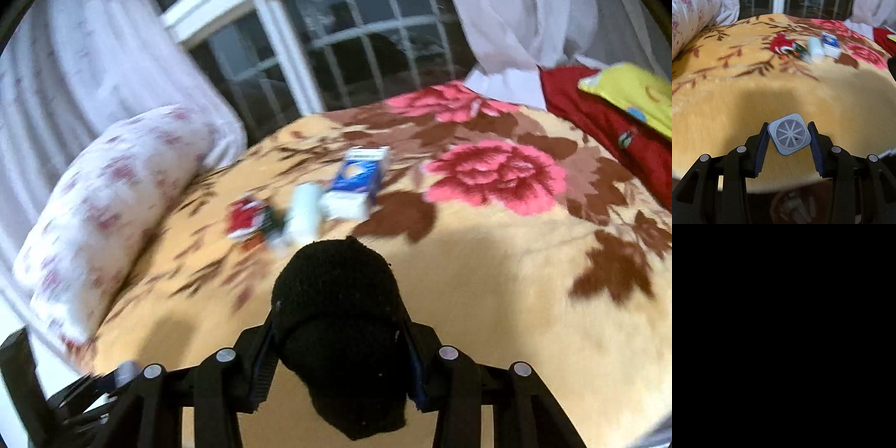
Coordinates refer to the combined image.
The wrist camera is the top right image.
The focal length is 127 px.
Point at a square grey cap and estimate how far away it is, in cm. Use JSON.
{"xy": [789, 134], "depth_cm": 9.8}
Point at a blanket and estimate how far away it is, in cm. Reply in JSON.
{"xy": [726, 106], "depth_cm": 15.6}
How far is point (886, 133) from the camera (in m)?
0.153
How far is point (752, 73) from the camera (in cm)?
23.7
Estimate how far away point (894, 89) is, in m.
0.244
